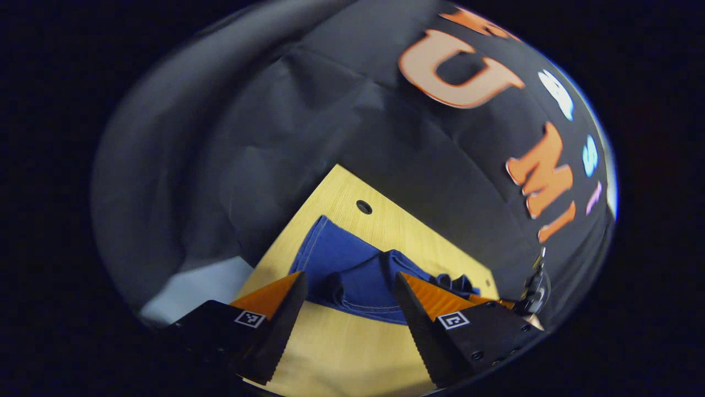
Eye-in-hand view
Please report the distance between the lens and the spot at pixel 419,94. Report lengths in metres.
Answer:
Around 0.387 m.
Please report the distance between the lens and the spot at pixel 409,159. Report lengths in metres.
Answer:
Around 0.542 m.
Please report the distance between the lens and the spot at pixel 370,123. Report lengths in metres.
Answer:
Around 0.493 m.
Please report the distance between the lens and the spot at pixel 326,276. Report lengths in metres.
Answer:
Around 0.277 m.
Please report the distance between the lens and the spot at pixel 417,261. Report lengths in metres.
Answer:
Around 0.476 m.
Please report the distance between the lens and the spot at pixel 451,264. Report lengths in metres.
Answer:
Around 0.575 m.
